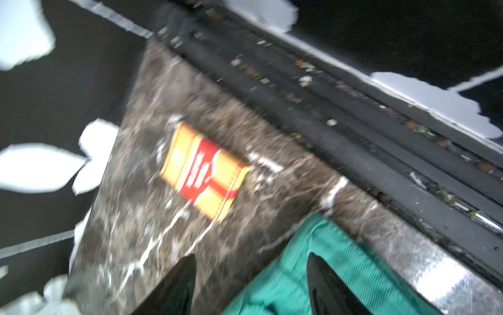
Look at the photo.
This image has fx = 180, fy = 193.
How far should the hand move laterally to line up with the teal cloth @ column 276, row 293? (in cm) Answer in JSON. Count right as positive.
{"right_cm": 2.4}
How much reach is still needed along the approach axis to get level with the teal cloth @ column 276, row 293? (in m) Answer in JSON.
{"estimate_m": 0.027}
